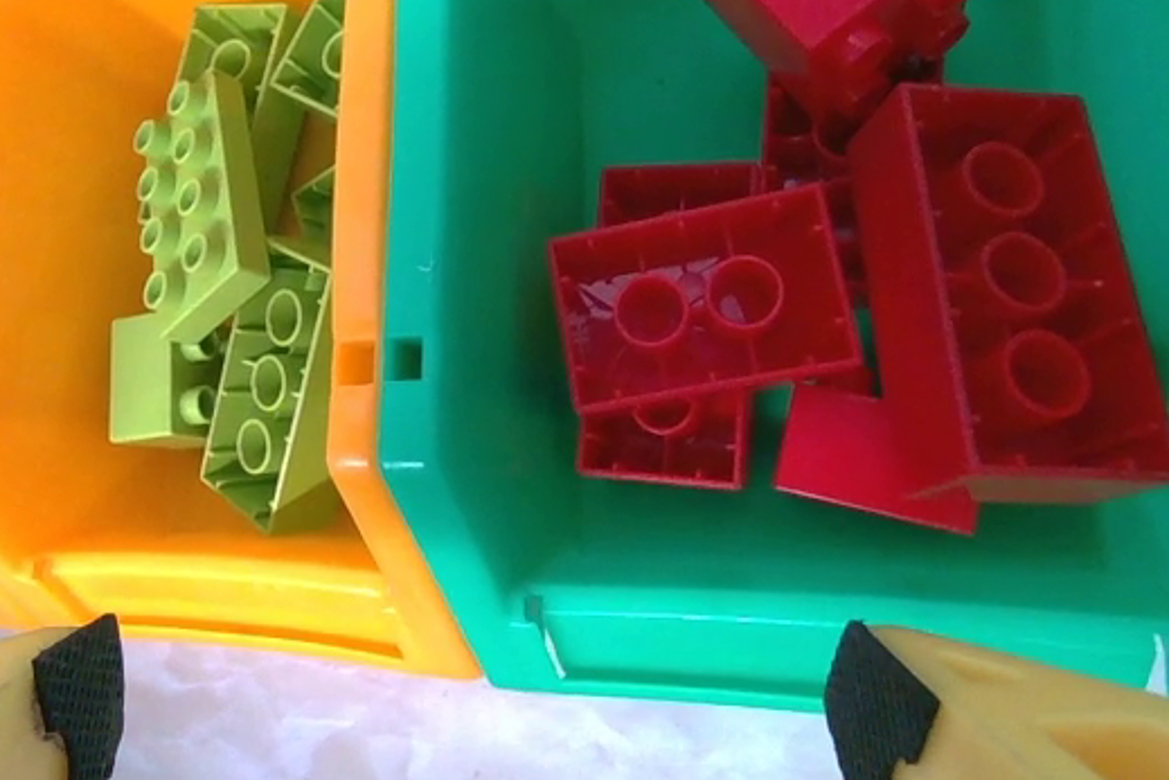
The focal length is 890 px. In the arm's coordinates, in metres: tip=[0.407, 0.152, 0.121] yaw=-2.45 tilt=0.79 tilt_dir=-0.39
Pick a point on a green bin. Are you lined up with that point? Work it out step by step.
Green bin: pixel (692, 632)
Going straight down, the gripper lands at: (633, 622)
Offset right in the image ≈ 0.009 m
Offset up in the image ≈ -0.001 m
Image right, in the arm's axes = (cos(yaw), sin(yaw)) = (cos(-2.45), sin(-2.45)) = (-0.770, -0.638)
Image up, in the arm's axes = (-sin(yaw), cos(yaw)) = (0.638, -0.770)
Move = offset right * image right + offset up * image up = 0.009 * (-0.770, -0.638) + (-0.001) * (0.638, -0.770) = (-0.008, -0.005) m
Target = tip + move = (0.407, 0.152) + (-0.008, -0.005) = (0.399, 0.147) m
Length of the move = sqrt((-0.008)^2 + (-0.005)^2) = 0.009 m
Lined up (within 0.02 m)? 0.009 < 0.02, so yes
